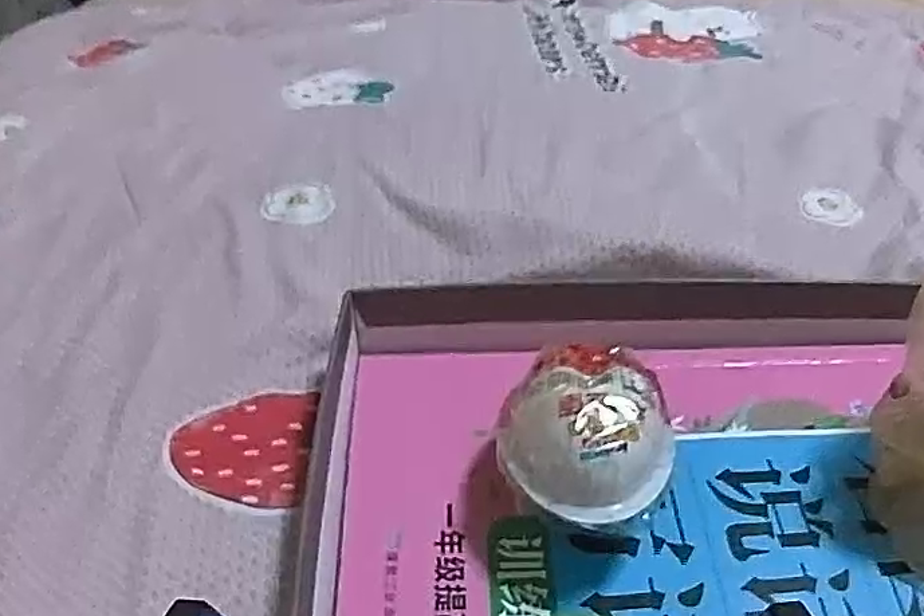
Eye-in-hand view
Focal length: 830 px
Question: To get to the shallow box @ (644,302), does the foil egg capsule need to travel up or down in the frame?
[A] down [B] up
Answer: B

Question: The gripper's maximum opening is 10 centimetres. Is the foil egg capsule too wide to go between the fingers?
[A] Yes [B] No
Answer: B

Question: Assuming the camera doesn't move, which way should the shallow box @ (644,302) be pushed sideways so it sits in the horizontal centre of the image?
[A] left [B] right
Answer: A

